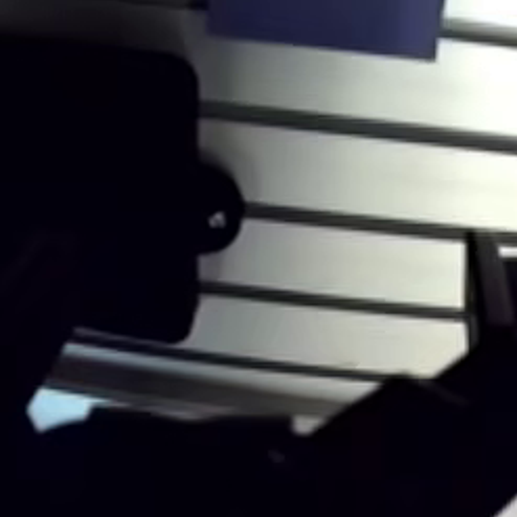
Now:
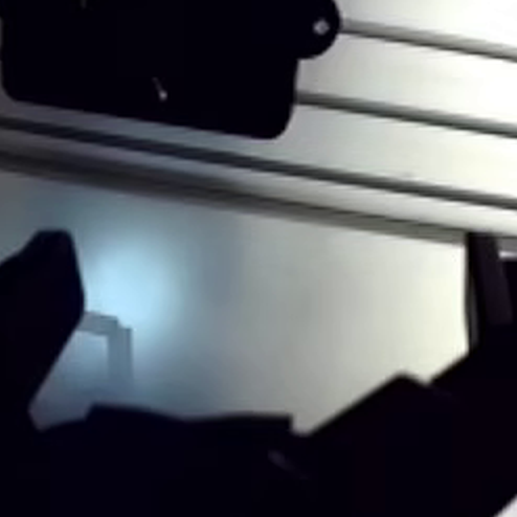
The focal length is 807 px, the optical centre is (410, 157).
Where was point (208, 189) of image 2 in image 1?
[115, 375]
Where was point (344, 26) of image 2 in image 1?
[251, 210]
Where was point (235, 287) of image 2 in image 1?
hidden
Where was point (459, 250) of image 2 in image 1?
hidden
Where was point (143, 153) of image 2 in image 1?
hidden
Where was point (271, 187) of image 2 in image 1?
[187, 374]
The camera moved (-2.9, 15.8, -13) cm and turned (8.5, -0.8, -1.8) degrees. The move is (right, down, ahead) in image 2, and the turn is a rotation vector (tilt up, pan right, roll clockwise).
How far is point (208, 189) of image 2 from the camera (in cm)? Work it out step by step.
In image 1: (115, 375)
Lens distortion: too large to triangulate
Depth ≈ 53.2 cm
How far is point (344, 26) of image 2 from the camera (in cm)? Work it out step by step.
In image 1: (251, 210)
Lens distortion: small
Without the rotation = (251, 210) rotated by (-8.5, 0.8, 1.8) degrees = (256, 327)
Parallax in y = 327 - 26 = 301 px
Pixels from centre = 327 - 157 = 170 px
Depth = (focal length * move down - pixels from centre * move ahead) / parallax = (807 * 15.8 - 170 * (-13)) / 301 = (12750.6 - (-2210)) / 301 = 14960.6 / 301 = 49.7 cm
